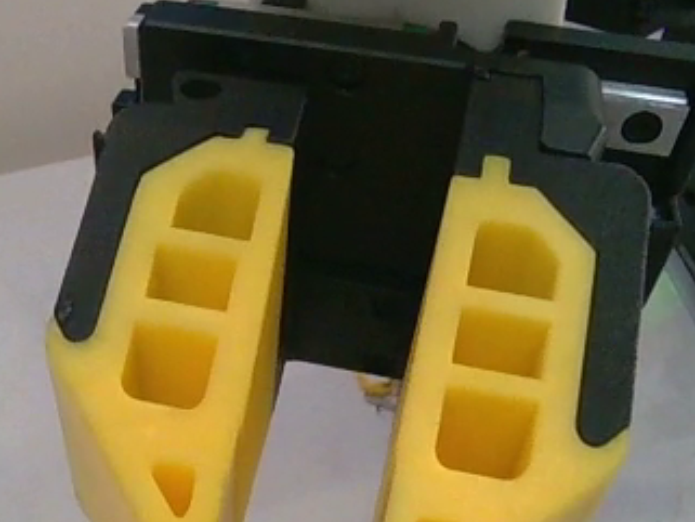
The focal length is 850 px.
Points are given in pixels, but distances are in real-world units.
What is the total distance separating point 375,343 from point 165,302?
0.063 meters

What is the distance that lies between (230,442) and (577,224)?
53 mm

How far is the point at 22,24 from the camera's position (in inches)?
24.98

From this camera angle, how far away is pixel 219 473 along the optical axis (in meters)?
0.094

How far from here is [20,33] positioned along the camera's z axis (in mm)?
637

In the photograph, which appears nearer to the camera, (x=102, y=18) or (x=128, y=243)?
(x=128, y=243)

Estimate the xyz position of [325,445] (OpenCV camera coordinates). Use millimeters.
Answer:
(-10, 81, 369)

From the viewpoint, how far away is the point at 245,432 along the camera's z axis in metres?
0.103

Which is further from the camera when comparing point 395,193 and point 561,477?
point 395,193

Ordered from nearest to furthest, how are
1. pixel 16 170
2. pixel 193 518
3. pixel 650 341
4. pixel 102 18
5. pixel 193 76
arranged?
1. pixel 193 518
2. pixel 193 76
3. pixel 650 341
4. pixel 102 18
5. pixel 16 170

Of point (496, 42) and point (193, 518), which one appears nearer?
point (193, 518)

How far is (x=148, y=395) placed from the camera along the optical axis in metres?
0.108

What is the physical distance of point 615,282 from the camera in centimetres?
11.0

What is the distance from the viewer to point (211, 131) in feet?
0.395

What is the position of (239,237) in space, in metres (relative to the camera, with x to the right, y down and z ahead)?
(-0.016, -0.003, 0.121)

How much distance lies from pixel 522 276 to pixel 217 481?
49 millimetres

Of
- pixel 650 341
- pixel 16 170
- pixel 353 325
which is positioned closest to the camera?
pixel 353 325

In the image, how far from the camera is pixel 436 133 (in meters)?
0.135

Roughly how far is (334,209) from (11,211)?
0.497m

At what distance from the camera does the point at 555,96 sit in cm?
12.7

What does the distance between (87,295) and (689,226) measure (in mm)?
377

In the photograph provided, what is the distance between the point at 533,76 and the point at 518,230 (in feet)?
0.093

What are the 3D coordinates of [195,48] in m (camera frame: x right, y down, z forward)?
(-0.024, -0.032, 0.132)
